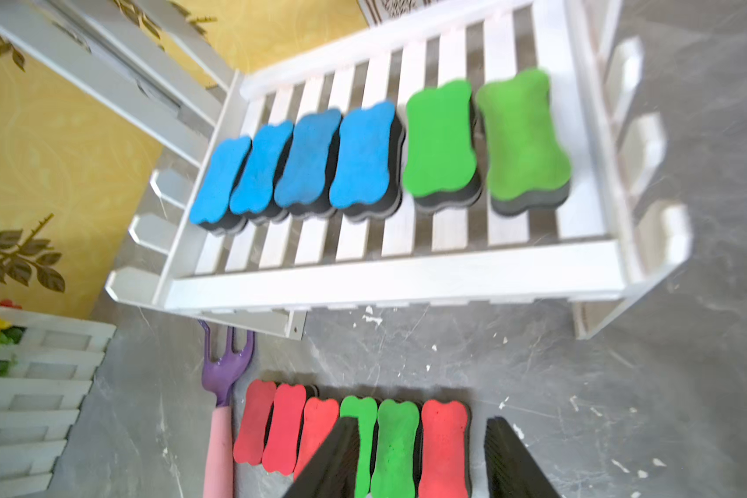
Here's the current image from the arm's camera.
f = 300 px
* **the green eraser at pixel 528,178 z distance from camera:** 13.6 centimeters
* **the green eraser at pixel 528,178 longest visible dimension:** 7.0 centimeters
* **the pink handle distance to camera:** 28.5 centimeters
